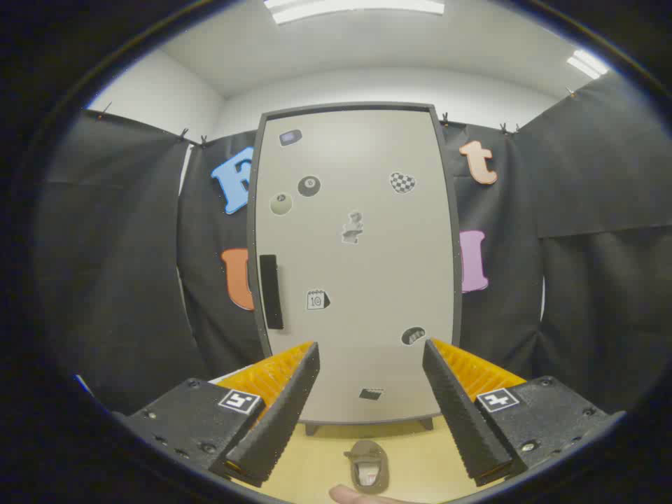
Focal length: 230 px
I want the one farther from the camera, the spot at pixel <190, 203> or the small calendar sticker at <317, 299>. Answer in a sentence.
Comparing the small calendar sticker at <317, 299> and the spot at pixel <190, 203>, the more distant object is the spot at pixel <190, 203>.
I want to know how far the small calendar sticker at <317, 299> is from the spot at pixel <435, 224>. Answer in a sentence.
The distance of the small calendar sticker at <317, 299> from the spot at pixel <435, 224> is about 25.5 cm.
Could you estimate how far the spot at pixel <464, 108> is from the camera? Answer in a sentence.
Relative to the camera, the spot at pixel <464, 108> sits at a depth of 108.5 cm.
Can you estimate how far the spot at pixel <464, 108> is from the spot at pixel <449, 293>? Answer in a sentence.
A straight line from the spot at pixel <449, 293> to the spot at pixel <464, 108> would be 157.2 cm long.
The spot at pixel <190, 203> from the spot at pixel <218, 324>, distance? Answer in a sentence.
The distance of the spot at pixel <190, 203> from the spot at pixel <218, 324> is about 77.6 cm.
Work out how far the spot at pixel <358, 253> is from the camera's viewpoint. Answer in a sentence.
In this image, the depth of the spot at pixel <358, 253> is roughly 38.6 cm.
I want the one farther from the camera, the spot at pixel <218, 324> or the spot at pixel <449, 293>. Answer in a sentence.
Comparing the spot at pixel <449, 293> and the spot at pixel <218, 324>, the more distant object is the spot at pixel <218, 324>.
For this image, is the camera closer to the spot at pixel <435, 224> or not, when compared with the spot at pixel <477, 307>? Answer yes or no.
yes
